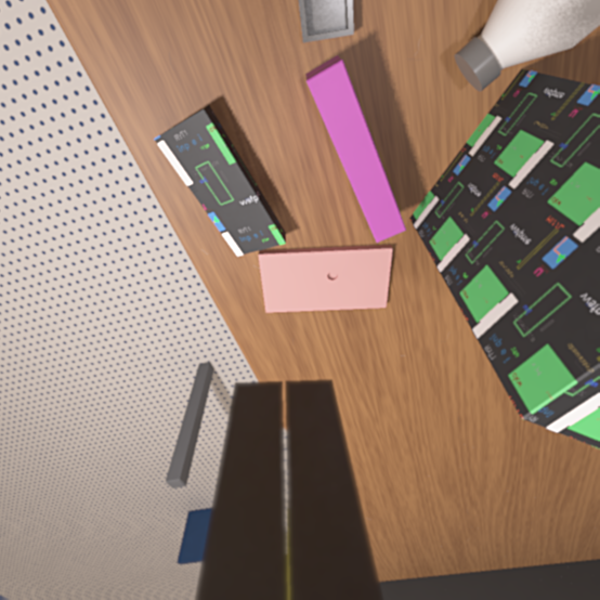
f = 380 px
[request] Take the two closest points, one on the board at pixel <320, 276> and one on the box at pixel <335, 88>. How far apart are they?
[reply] Approximately 2.5 centimetres.
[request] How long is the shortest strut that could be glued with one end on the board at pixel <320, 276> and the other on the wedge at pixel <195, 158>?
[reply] Approximately 0.4 centimetres.
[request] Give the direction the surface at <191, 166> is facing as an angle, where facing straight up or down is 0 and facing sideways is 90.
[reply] Approximately 21°.
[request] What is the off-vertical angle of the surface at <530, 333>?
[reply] Approximately 0°.
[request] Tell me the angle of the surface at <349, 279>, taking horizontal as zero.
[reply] Approximately 0°.
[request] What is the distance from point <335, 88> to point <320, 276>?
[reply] Approximately 17.4 centimetres.
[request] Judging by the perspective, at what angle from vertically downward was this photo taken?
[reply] Approximately 37°.
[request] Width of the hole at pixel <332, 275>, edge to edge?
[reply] Approximately 1.1 centimetres.
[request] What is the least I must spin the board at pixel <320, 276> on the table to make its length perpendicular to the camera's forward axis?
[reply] Approximately 3°.
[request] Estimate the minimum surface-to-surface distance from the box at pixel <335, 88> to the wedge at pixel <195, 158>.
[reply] Approximately 7.4 centimetres.
